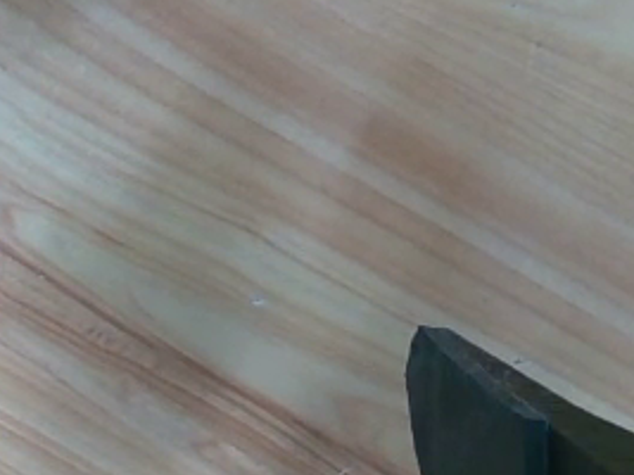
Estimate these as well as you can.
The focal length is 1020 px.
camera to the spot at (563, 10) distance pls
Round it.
0.19 metres.

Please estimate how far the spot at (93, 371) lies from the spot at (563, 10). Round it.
0.11 metres.

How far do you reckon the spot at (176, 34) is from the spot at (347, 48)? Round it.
0.03 metres.

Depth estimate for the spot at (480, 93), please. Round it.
0.19 metres.

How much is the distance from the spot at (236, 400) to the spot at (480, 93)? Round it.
0.08 metres.

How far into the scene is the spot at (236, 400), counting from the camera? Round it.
0.20 metres.

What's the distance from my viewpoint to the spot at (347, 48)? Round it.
0.19 metres.

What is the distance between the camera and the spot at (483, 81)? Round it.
0.19 metres.

